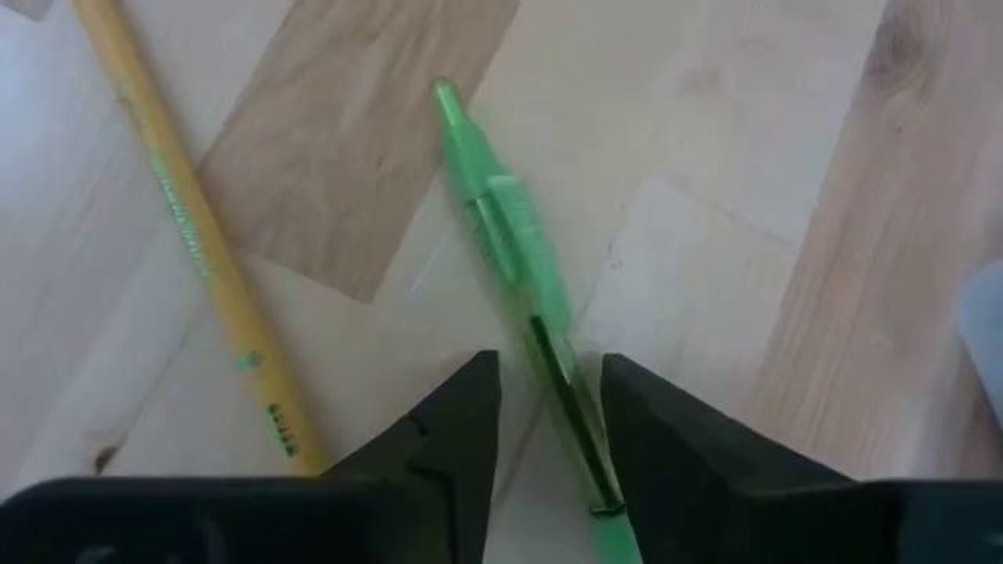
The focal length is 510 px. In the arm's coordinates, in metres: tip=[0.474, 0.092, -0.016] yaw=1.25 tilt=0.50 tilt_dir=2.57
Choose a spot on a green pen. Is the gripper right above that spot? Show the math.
Green pen: pixel (510, 249)
Going straight down, the gripper lands at: (551, 371)
Error right in the picture: about -0.010 m
Error up in the picture: about 0.025 m
Picture right, in the arm's axes = (cos(yaw), sin(yaw)) = (cos(1.25), sin(1.25)) = (0.315, 0.949)
Picture up, in the arm's axes = (-sin(yaw), cos(yaw)) = (-0.949, 0.315)
Move = error right * picture right + error up * picture up = -0.010 * (0.315, 0.949) + 0.025 * (-0.949, 0.315) = (-0.027, -0.002) m
Target = tip + move = (0.474, 0.092) + (-0.027, -0.002) = (0.447, 0.090) m
Length of the move = sqrt((-0.027)^2 + (-0.002)^2) = 0.027 m
Lined up (within 0.02 m)? 0.027 >= 0.02, so no
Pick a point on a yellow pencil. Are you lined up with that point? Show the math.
Yellow pencil: pixel (187, 235)
Going straight down, the gripper lands at: (551, 371)
Error right in the picture: about -0.072 m
Error up in the picture: about 0.026 m
Picture right, in the arm's axes = (cos(yaw), sin(yaw)) = (cos(1.25), sin(1.25)) = (0.315, 0.949)
Picture up, in the arm's axes = (-sin(yaw), cos(yaw)) = (-0.949, 0.315)
Move = error right * picture right + error up * picture up = -0.072 * (0.315, 0.949) + 0.026 * (-0.949, 0.315) = (-0.047, -0.060) m
Target = tip + move = (0.474, 0.092) + (-0.047, -0.060) = (0.427, 0.032) m
Length of the move = sqrt((-0.047)^2 + (-0.060)^2) = 0.076 m
Lined up (within 0.02 m)? 0.076 >= 0.02, so no
